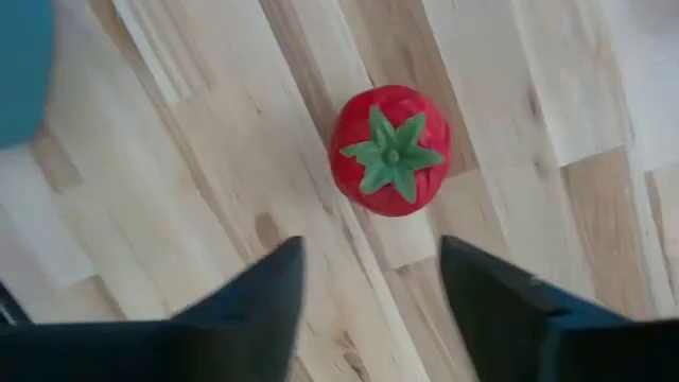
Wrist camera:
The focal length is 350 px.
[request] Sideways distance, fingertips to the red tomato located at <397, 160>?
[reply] 0.5 inches right
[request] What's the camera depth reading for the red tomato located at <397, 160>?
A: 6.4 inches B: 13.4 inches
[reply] A: 6.4 inches
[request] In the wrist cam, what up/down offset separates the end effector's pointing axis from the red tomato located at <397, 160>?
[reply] 0.5 inches up
